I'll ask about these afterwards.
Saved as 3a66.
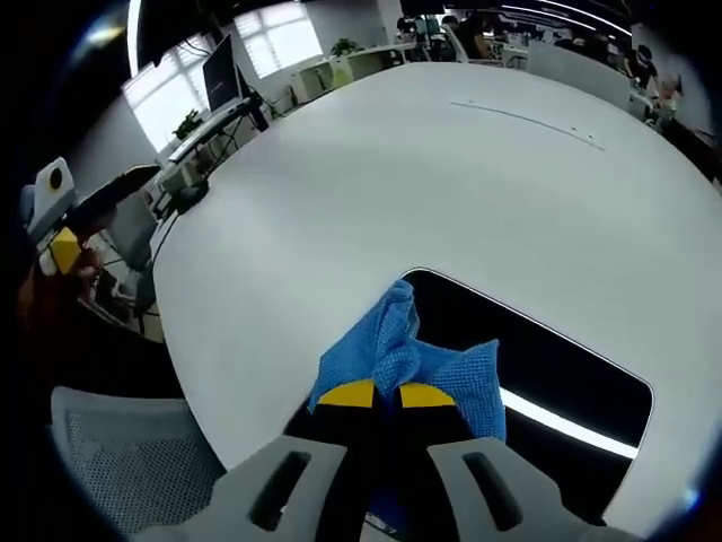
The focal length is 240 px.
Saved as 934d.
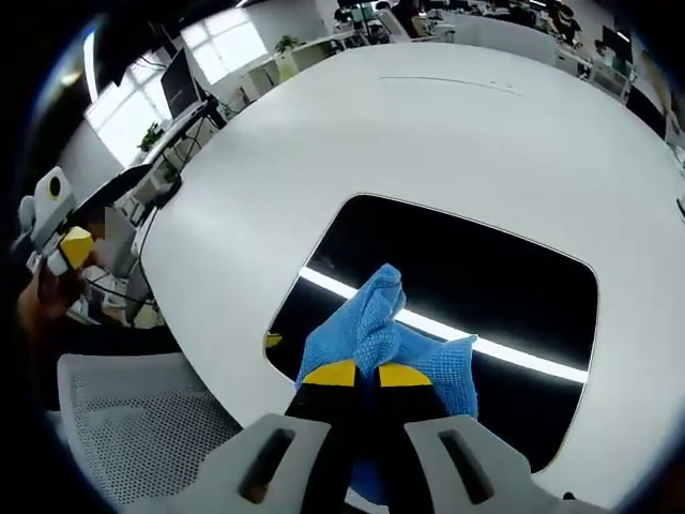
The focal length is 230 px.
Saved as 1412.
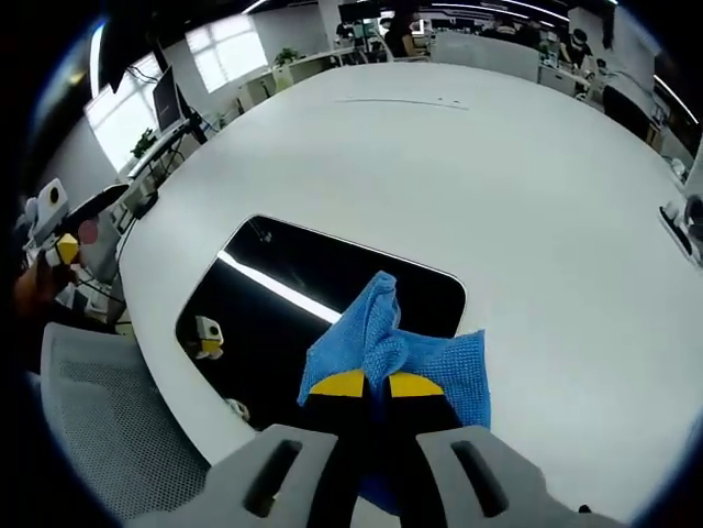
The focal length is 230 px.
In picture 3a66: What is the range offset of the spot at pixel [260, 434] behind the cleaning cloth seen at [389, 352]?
0.024 m
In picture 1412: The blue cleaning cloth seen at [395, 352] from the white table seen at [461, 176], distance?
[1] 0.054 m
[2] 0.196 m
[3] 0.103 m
[2] 0.196 m
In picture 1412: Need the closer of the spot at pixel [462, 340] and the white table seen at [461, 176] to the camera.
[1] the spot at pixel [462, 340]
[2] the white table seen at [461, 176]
[1] the spot at pixel [462, 340]
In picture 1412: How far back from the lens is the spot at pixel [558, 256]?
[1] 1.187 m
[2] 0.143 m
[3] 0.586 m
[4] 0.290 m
[2] 0.143 m
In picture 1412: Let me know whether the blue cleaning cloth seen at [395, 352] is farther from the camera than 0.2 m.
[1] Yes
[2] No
[2] No
